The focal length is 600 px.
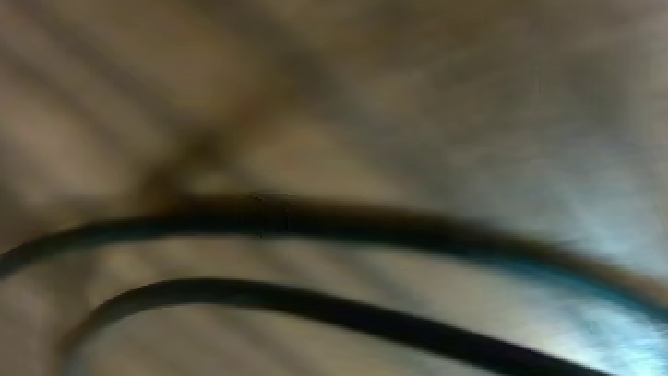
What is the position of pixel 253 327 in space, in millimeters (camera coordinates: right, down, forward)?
(-13, 23, 98)

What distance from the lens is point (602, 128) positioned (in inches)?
2.40

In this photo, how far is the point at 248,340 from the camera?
0.323ft

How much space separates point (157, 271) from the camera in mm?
95

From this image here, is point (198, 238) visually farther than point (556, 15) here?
Yes

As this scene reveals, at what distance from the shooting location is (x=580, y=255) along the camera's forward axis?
7.1 centimetres

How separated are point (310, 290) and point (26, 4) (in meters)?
0.050

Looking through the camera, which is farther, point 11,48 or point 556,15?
point 11,48

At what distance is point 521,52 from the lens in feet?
0.195

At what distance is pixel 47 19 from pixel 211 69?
0.78 inches

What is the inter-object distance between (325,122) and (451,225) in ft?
0.066

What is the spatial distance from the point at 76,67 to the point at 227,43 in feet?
0.068

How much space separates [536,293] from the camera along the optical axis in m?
0.077

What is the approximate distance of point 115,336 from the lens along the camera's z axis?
0.360 ft

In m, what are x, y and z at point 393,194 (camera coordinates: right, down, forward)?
(0.008, 0.001, 0.074)

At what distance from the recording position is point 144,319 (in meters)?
0.104

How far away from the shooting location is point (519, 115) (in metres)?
0.063

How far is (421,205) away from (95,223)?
5.0 centimetres

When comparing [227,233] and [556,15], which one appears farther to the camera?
[227,233]

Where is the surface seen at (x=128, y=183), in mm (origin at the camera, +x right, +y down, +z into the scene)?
(-28, 0, 86)

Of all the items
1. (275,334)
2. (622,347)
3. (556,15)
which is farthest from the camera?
(275,334)

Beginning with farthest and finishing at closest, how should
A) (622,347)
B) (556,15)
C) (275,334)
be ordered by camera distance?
(275,334) > (622,347) > (556,15)
